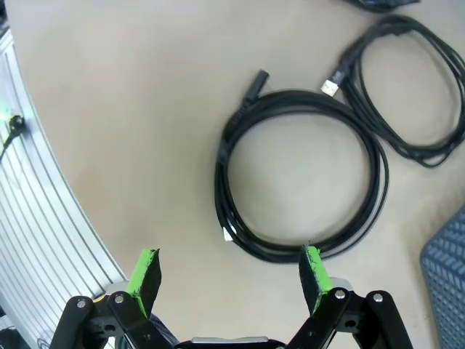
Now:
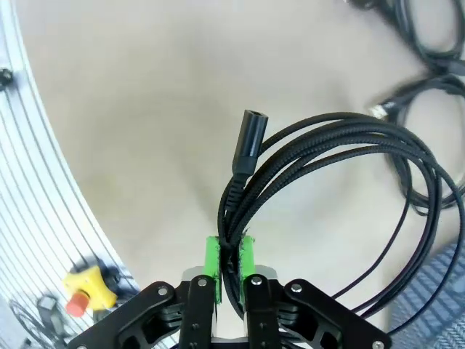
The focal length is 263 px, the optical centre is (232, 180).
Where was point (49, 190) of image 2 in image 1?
[63, 220]
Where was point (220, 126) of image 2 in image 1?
[179, 108]
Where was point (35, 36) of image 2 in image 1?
[32, 72]
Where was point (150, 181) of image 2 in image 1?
[128, 170]
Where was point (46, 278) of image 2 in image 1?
hidden
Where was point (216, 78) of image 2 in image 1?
[170, 70]
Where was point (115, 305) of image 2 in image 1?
hidden
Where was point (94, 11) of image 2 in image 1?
[73, 43]
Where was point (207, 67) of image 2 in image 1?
[161, 63]
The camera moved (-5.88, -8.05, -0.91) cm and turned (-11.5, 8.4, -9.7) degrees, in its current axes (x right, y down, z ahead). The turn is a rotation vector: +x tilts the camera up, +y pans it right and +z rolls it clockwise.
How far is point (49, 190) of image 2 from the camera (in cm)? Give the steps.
Match in image 1: (63, 220)
Lens distortion: too large to triangulate
Estimated depth ≈ 37.6 cm
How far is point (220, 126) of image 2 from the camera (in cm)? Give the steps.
Match in image 1: (179, 108)
Lens distortion: small
Without the rotation = (179, 108) rotated by (11.5, -8.4, 9.7) degrees = (151, 30)
Shift in y = 30 − 126 = -96 px
Pixels from centre = 30 − 180 = -150 px
Depth = (focal length × move down − pixels from centre × move ahead) / shift = (263 × (-8.05) − (-150) × (-0.91)) / (-96) = (-2117.15 − 136.5) / (-96) = -2253.65 / (-96) = 23.5 cm
